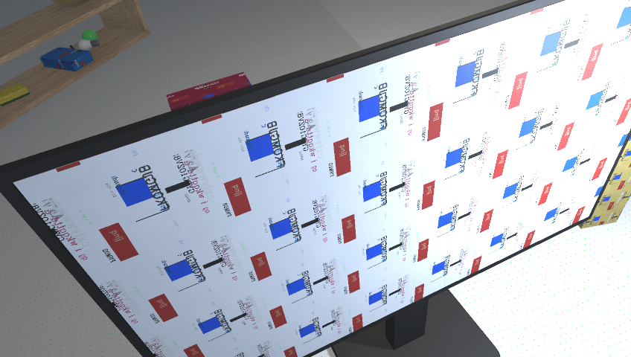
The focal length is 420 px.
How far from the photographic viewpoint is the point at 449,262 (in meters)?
0.530

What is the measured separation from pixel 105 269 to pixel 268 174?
0.457 ft

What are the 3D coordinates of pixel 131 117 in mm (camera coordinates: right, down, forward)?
(-547, -180, 1257)

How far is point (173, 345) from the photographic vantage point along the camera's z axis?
39.9cm

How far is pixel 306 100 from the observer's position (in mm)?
297

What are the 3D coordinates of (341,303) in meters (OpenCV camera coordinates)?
(0.030, 0.143, 0.481)

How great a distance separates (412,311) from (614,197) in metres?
0.436

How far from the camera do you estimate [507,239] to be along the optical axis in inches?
21.98

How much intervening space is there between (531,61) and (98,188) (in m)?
0.359

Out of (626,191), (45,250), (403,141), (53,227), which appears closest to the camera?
(53,227)

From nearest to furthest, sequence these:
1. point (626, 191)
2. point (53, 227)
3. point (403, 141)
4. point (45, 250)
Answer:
point (53, 227)
point (403, 141)
point (626, 191)
point (45, 250)

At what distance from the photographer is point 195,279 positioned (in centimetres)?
35.8

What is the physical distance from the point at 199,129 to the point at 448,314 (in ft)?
1.824

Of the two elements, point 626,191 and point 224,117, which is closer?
point 224,117

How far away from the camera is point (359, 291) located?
1.575ft

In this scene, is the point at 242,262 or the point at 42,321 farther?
the point at 42,321

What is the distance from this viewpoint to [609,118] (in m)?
0.481

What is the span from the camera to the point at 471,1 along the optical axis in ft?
5.251

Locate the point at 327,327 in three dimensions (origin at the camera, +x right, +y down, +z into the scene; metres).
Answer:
(0.014, 0.176, 0.500)

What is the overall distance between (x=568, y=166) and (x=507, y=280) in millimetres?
286

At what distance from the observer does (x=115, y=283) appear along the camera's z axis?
32.4 centimetres

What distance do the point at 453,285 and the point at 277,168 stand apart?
365 millimetres

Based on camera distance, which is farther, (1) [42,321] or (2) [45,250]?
(2) [45,250]
